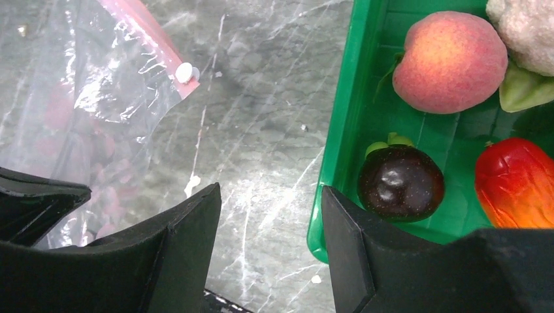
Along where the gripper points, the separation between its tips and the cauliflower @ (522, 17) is 10.1 cm.
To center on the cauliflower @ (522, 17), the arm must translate right.
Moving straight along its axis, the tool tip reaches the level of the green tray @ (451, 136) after 8.8 cm.
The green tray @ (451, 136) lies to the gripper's right.
